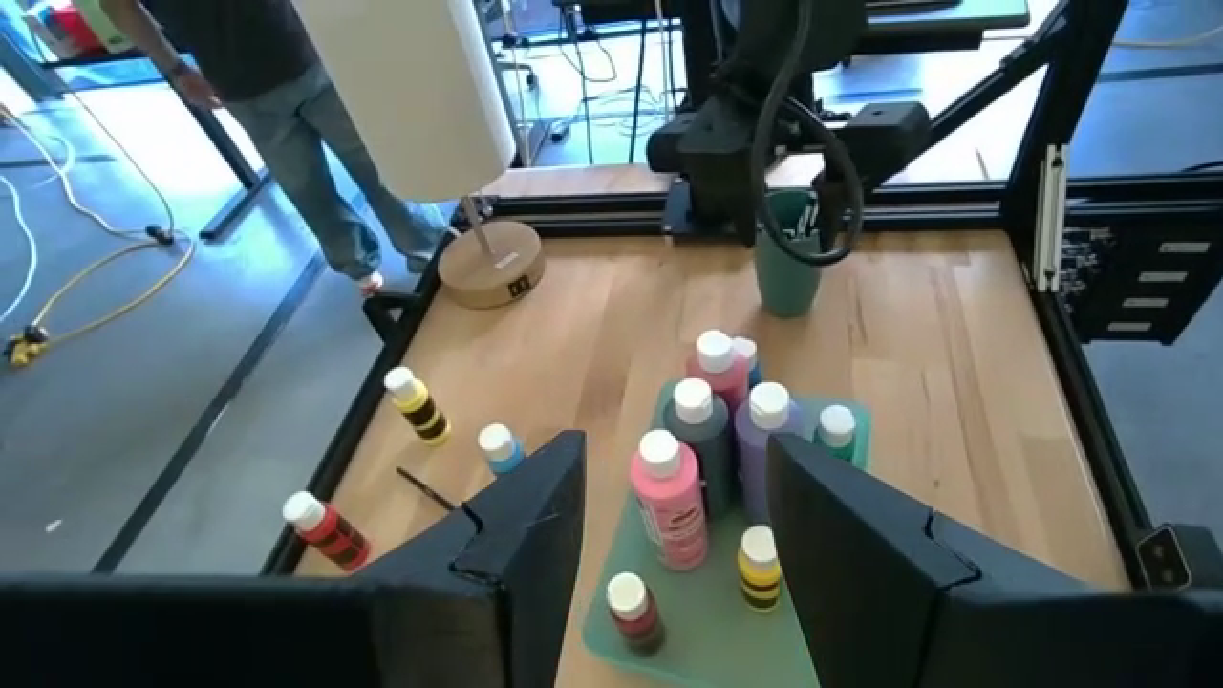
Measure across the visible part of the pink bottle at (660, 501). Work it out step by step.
Real size ≈ 4.6 cm
Edges: (638, 504), (700, 496)
Apparent size = √((700 - 638)² + (504 - 496)²) = 63 px
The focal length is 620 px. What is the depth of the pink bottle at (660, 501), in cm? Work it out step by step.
Depth = focal length × real size / apparent size = 620 × 4.6 / 63 = 45.3 cm
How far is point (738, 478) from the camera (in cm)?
51.4
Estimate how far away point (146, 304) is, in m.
2.416
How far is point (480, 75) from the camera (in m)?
0.616
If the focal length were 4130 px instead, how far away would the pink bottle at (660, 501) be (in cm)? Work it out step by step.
Depth = focal length × real size / apparent size = 4130 × 4.6 / 63 = 301.6 cm
